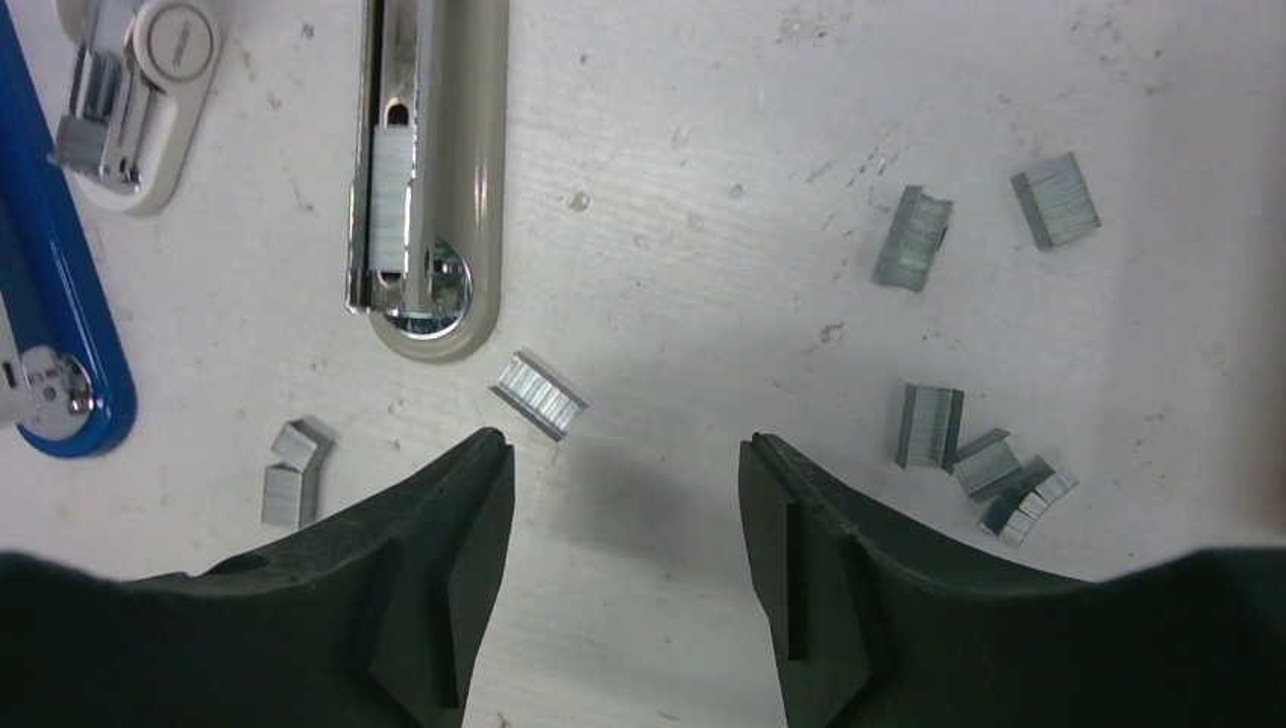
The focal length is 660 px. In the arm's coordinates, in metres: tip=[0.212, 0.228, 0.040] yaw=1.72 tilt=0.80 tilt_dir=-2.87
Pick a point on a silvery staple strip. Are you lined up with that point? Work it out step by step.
Silvery staple strip: pixel (1060, 213)
Where the gripper would land, going straight down: (643, 417)
Gap right in the image ≈ 0.105 m
Gap up in the image ≈ 0.055 m
Image right, in the arm's axes = (cos(yaw), sin(yaw)) = (cos(1.72), sin(1.72)) = (-0.149, 0.989)
Image up, in the arm's axes = (-sin(yaw), cos(yaw)) = (-0.989, -0.149)
Move = gap right × image right + gap up × image up = 0.105 × (-0.149, 0.989) + 0.055 × (-0.989, -0.149) = (-0.070, 0.096) m
New position = tip + move = (0.212, 0.228) + (-0.070, 0.096) = (0.142, 0.324) m
Distance to move = √((-0.070)² + 0.096²) = 0.119 m
Lined up (within 0.02 m)? 0.119 ≥ 0.02, so no
